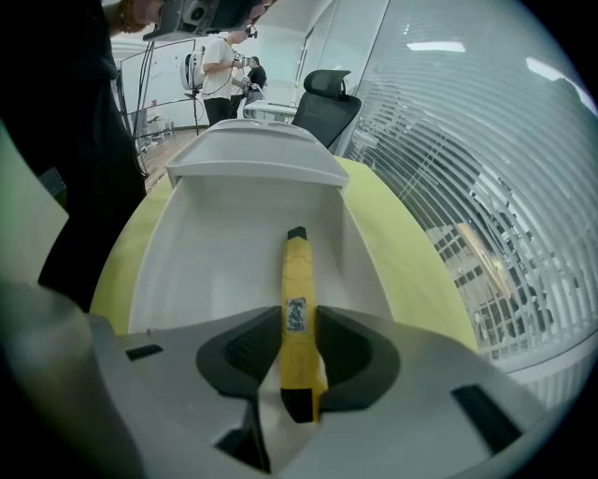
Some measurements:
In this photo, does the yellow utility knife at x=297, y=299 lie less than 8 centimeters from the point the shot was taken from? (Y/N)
N.
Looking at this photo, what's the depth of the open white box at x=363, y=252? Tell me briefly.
12 centimeters from the camera.
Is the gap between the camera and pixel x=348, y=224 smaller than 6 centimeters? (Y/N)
N.
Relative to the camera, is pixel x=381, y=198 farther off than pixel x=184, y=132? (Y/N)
N.
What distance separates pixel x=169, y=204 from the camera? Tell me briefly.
About 8 centimeters.
